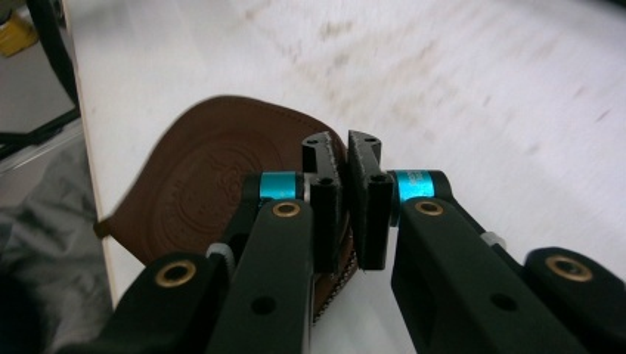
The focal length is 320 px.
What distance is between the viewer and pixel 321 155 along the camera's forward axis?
3.90 inches

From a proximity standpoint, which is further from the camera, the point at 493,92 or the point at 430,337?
the point at 493,92

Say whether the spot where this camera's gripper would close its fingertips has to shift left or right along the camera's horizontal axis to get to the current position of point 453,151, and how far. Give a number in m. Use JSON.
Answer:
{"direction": "right", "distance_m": 0.055}

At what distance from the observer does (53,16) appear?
28.7 centimetres

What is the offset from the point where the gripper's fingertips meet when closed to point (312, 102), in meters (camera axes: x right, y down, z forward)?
(-0.009, -0.048, 0.067)

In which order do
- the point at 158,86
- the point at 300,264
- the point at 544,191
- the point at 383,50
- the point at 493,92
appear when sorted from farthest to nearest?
the point at 158,86 → the point at 383,50 → the point at 493,92 → the point at 544,191 → the point at 300,264

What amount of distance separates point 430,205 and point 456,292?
0.092 ft

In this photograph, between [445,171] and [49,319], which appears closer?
[445,171]

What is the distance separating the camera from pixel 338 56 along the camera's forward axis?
0.193 meters

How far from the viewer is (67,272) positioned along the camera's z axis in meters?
0.265

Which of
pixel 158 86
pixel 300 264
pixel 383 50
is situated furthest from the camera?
pixel 158 86

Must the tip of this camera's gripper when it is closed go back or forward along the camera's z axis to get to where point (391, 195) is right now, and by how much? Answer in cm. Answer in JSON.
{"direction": "back", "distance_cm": 2.9}

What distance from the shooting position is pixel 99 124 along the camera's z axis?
221mm

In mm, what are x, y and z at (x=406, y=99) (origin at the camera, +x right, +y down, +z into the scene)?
(48, -39, 165)

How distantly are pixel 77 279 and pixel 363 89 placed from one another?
0.272 metres

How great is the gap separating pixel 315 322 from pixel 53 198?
308mm

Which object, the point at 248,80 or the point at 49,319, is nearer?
the point at 248,80

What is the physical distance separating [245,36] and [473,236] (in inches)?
8.42

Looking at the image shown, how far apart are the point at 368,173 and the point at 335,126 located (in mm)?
85

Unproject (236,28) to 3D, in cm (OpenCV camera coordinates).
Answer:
(-5.6, -10.9, 23.5)

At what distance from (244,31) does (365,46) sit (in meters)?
0.094

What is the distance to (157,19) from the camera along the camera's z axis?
0.272 meters

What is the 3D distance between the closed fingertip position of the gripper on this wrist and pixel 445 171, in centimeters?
5.7

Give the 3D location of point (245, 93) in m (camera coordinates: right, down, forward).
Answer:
(-0.041, -0.051, 0.197)

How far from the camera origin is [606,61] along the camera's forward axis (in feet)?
0.483

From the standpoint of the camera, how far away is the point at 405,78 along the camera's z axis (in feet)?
0.564

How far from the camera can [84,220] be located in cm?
28.7
